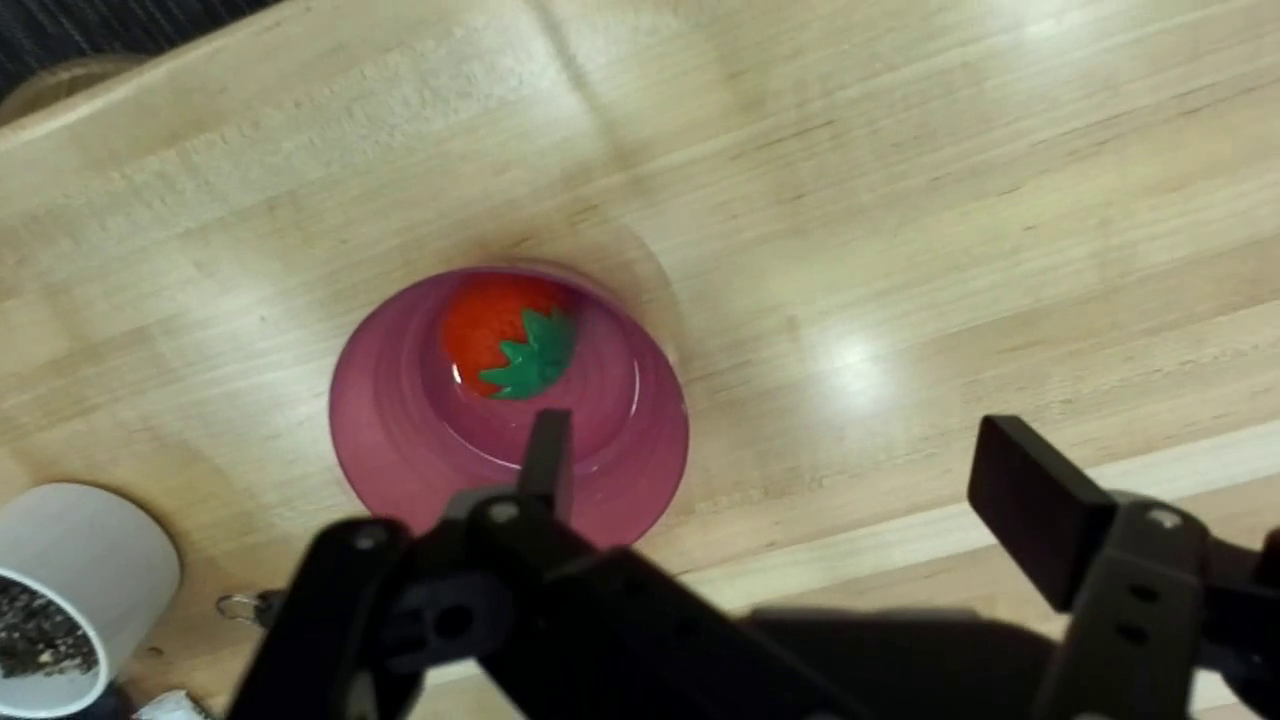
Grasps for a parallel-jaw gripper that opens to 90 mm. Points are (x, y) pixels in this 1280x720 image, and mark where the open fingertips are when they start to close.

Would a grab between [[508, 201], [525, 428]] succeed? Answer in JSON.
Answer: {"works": true}

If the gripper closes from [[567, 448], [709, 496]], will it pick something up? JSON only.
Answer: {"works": true}

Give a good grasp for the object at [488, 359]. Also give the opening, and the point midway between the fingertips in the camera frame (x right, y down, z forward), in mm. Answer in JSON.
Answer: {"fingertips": [[346, 318], [578, 397]], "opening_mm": 90, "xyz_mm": [-66, -1, 276]}

